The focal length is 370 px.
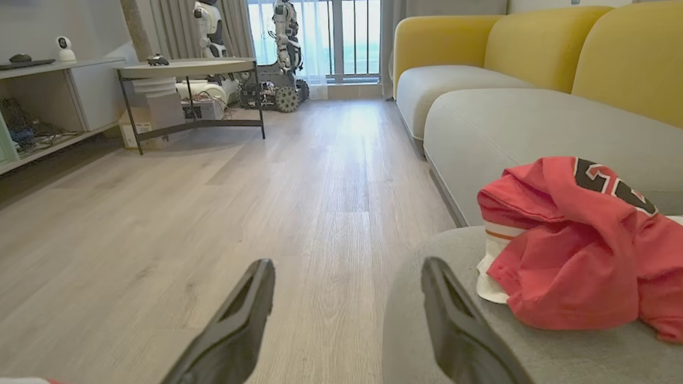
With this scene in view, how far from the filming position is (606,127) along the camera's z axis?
89.7 centimetres

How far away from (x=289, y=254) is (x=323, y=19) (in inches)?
124.52

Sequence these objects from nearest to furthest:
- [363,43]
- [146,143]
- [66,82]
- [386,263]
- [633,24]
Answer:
[386,263], [633,24], [66,82], [146,143], [363,43]

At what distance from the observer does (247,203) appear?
4.851 feet

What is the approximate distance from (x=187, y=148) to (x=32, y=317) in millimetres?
1451

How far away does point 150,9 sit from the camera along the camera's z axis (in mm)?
3066

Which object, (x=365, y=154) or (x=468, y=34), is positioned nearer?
(x=365, y=154)

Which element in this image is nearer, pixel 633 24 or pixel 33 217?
pixel 633 24

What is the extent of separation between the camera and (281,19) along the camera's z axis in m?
3.144

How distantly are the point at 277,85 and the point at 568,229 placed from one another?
320.1 cm

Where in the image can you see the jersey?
(585, 254)

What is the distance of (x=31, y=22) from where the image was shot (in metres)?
2.067

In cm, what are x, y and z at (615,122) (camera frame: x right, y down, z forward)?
(69.9, -17.7, 94.4)

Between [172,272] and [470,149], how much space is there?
903 mm

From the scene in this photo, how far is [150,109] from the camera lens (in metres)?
2.158

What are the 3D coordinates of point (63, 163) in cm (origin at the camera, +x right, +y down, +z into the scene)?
(-157.9, -16.3, 211.6)

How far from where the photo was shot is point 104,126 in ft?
6.841

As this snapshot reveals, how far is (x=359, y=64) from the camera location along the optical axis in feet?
12.558
